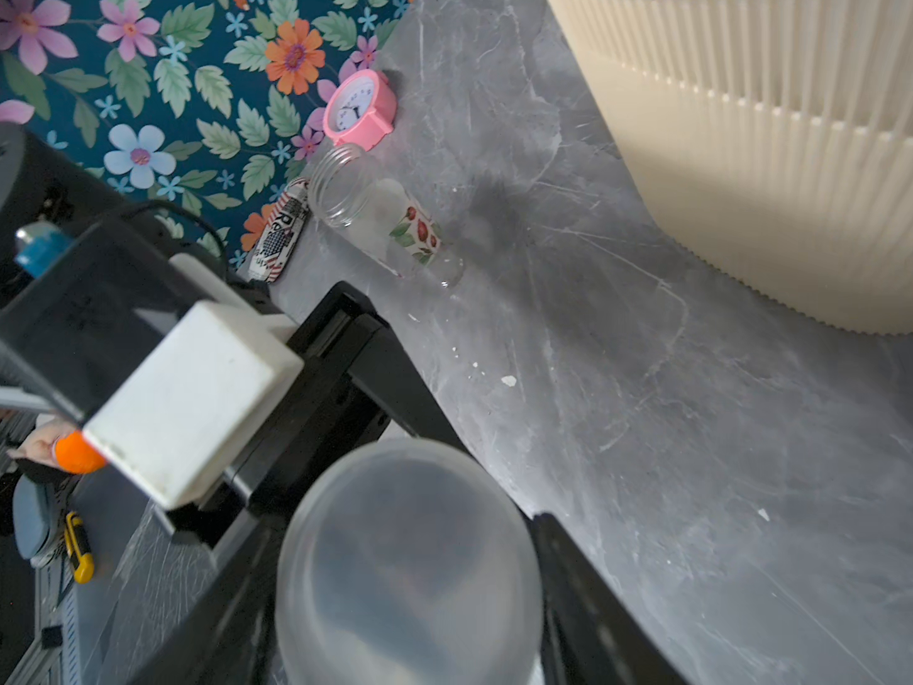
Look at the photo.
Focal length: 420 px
Depth-wise, along the approach, the jar at (360, 201) lies in front of the fingers by 0.266 metres.
Centering the tool tip on the jar at (360, 201) calls for a sideways translation of 0.030 metres left.
